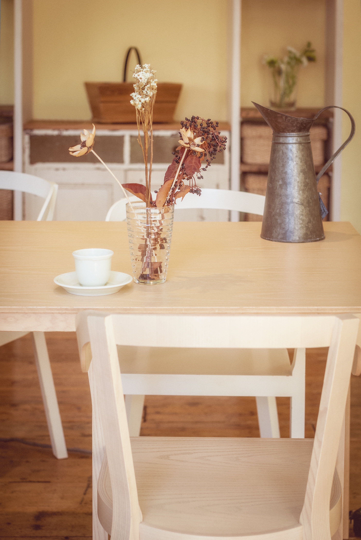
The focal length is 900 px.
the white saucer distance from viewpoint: 1.6 meters
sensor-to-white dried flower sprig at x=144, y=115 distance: 1.6 meters
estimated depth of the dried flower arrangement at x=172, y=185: 1.7 meters
